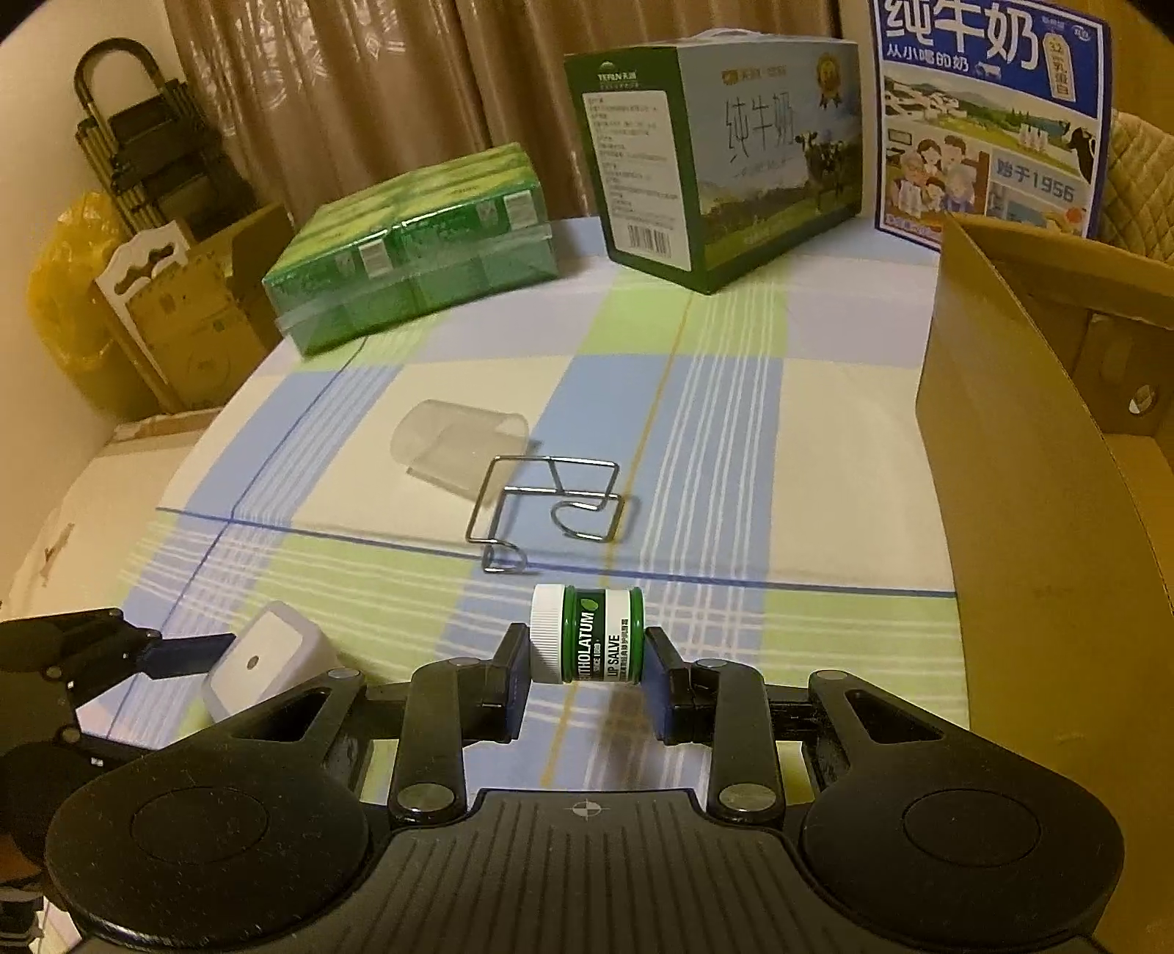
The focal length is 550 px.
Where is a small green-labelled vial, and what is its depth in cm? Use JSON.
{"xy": [585, 634], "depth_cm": 13.7}
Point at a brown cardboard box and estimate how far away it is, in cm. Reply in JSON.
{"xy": [1045, 398], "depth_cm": 12.1}
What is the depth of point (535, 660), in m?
0.133
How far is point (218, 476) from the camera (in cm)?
38.8
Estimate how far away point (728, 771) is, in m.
0.064
